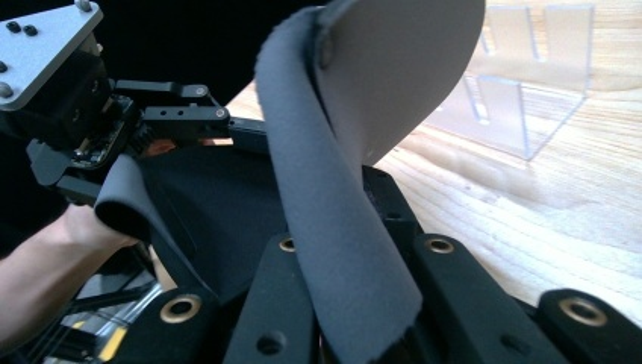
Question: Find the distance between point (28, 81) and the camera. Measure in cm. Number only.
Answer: 14.0

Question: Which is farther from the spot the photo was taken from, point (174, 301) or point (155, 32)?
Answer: point (155, 32)

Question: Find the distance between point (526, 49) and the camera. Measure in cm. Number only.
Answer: 23.2

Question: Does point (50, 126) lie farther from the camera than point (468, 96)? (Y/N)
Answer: N

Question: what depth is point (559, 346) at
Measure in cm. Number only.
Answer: 5.4

